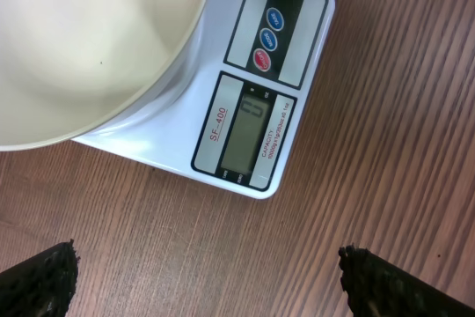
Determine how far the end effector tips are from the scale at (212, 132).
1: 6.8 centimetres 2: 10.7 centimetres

2

